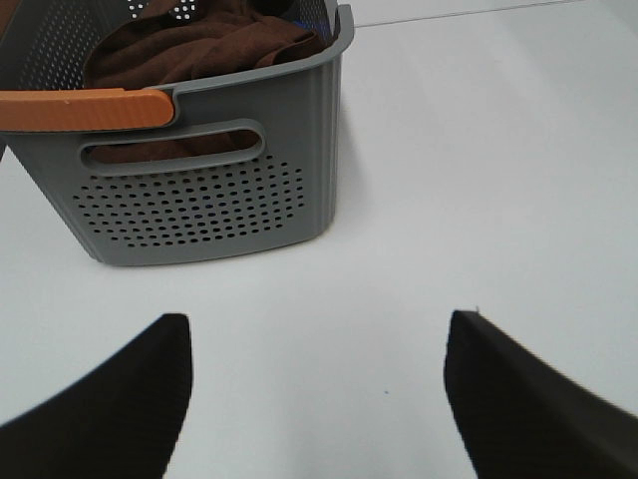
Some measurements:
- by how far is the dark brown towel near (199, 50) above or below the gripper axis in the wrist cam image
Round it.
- 6 centimetres up
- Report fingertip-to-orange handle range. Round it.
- roughly 24 centimetres
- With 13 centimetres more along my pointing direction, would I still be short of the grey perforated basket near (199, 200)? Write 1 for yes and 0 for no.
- 1
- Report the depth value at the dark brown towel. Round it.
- roughly 42 centimetres
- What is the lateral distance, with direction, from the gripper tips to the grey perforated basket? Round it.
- 9 centimetres to the left
